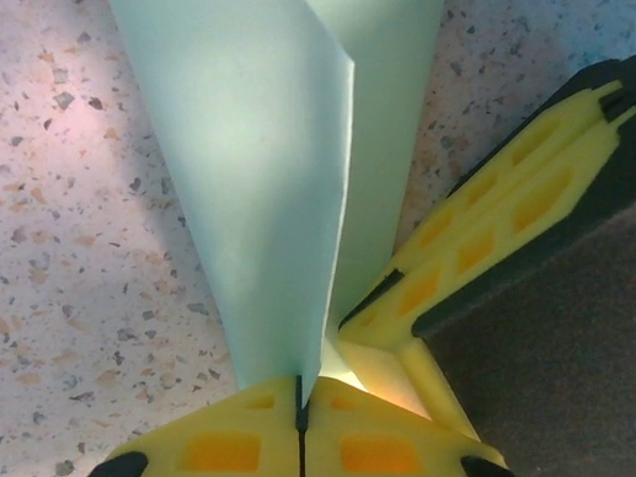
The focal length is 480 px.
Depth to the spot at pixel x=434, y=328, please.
Its depth is about 6.2 cm.
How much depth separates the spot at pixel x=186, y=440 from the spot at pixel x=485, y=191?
About 2.2 cm.
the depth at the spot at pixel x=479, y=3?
That's 10.4 cm.
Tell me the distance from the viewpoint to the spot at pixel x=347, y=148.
It's roughly 9.9 cm from the lens.
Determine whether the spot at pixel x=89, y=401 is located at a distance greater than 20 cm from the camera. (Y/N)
N
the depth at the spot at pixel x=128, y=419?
9.8 cm or so.
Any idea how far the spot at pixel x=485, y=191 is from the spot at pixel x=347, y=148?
Around 2.8 cm, point to point.
